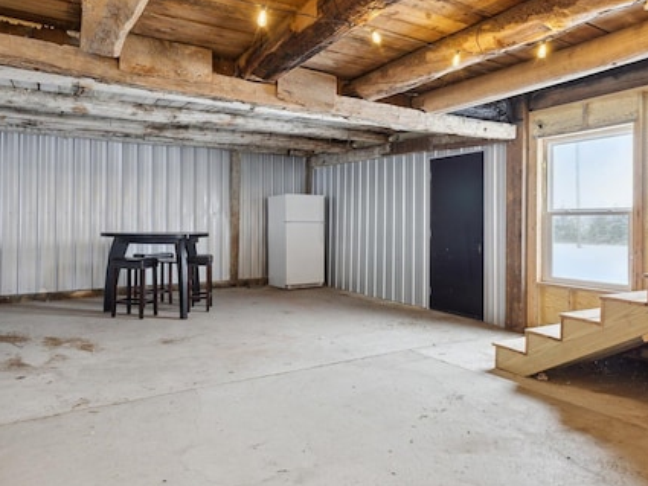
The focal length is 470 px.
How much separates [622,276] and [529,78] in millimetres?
2024

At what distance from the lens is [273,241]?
8.14 m

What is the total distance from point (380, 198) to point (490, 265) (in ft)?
7.02

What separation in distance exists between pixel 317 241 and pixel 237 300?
1846 millimetres

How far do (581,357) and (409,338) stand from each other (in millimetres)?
1759

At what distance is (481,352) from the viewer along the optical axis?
13.8 ft

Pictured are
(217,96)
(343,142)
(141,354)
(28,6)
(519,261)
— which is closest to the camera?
(28,6)

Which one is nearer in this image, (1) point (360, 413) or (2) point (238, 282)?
(1) point (360, 413)

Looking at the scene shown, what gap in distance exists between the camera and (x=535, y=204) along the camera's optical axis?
482cm

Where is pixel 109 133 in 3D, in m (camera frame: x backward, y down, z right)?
(-6.52, -1.53, -2.97)

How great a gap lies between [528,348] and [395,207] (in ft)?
11.3

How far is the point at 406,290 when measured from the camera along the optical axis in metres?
6.59

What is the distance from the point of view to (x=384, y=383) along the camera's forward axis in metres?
3.43

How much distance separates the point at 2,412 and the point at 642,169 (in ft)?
16.6

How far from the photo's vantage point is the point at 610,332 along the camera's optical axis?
118 inches

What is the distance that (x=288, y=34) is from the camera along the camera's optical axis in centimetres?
265

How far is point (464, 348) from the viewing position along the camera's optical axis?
4.37m

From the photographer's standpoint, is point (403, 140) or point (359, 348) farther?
point (403, 140)

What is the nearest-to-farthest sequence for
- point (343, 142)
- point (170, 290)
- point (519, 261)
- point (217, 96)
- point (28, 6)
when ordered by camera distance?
point (28, 6), point (217, 96), point (519, 261), point (170, 290), point (343, 142)

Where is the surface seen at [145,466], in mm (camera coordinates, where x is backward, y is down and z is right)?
(-2314, 1058, -843)

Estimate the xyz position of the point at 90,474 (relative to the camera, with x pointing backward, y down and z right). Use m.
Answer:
(-2.25, 1.06, -1.07)

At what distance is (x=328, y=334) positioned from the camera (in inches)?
193

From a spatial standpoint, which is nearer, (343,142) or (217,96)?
(217,96)
